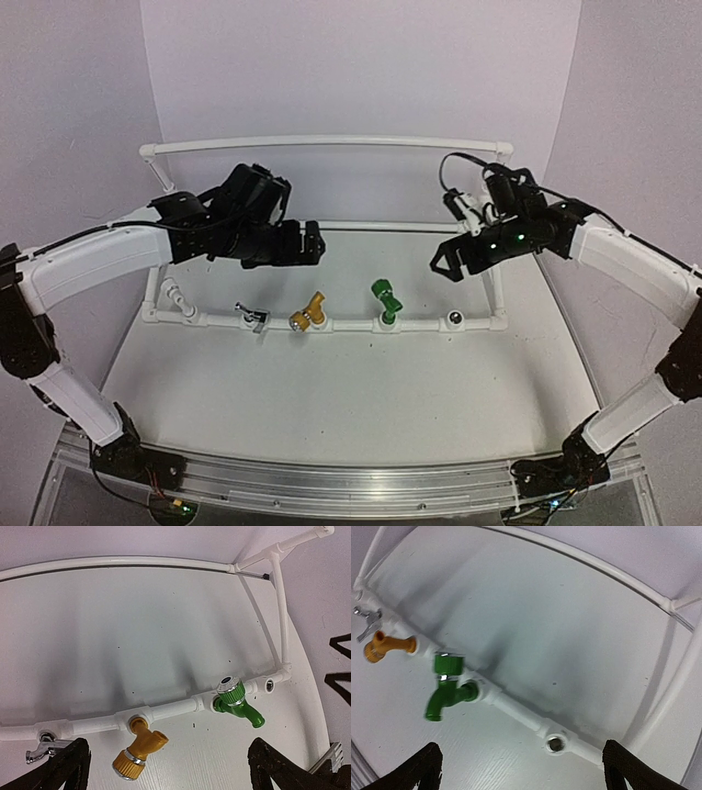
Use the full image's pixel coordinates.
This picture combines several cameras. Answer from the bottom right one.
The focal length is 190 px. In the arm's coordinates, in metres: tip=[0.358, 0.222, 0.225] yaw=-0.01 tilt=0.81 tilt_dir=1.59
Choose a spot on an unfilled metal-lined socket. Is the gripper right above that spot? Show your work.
Unfilled metal-lined socket: pixel (555, 744)
Where the gripper would land: (528, 733)
Gap right in the picture ≈ 0.040 m
Gap up in the picture ≈ -0.015 m
Picture right, in the arm's axes = (cos(yaw), sin(yaw)) = (cos(-0.01), sin(-0.01)) = (1.000, -0.010)
Picture up, in the arm's axes = (-sin(yaw), cos(yaw)) = (0.010, 1.000)
Move = gap right · picture right + gap up · picture up = 0.040 · (1.000, -0.010) + (-0.015) · (0.010, 1.000) = (0.040, -0.015) m
Goal = tip + move = (0.358, 0.222) + (0.040, -0.015) = (0.398, 0.207) m
Distance to move = √(0.040² + (-0.015)²) = 0.043 m
Lined up (within 0.02 m)? 0.043 ≥ 0.02, so no
